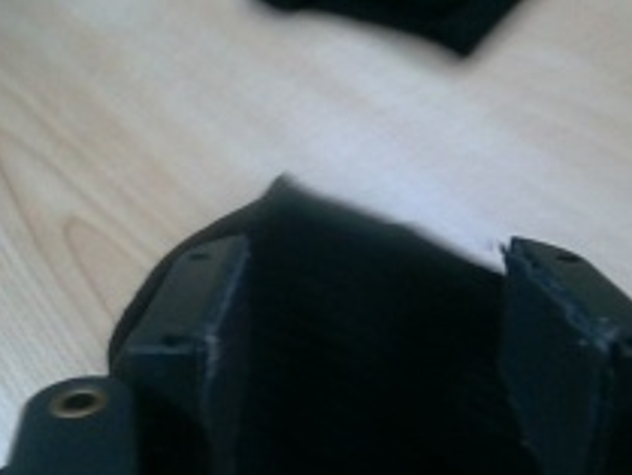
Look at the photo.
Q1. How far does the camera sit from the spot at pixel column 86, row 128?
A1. ~19.5 cm

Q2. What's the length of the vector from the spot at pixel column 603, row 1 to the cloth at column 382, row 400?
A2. ~15.9 cm

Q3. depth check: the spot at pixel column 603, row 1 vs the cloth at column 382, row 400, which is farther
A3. the spot at pixel column 603, row 1

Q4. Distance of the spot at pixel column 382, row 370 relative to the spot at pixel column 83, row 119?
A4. ~13.4 cm

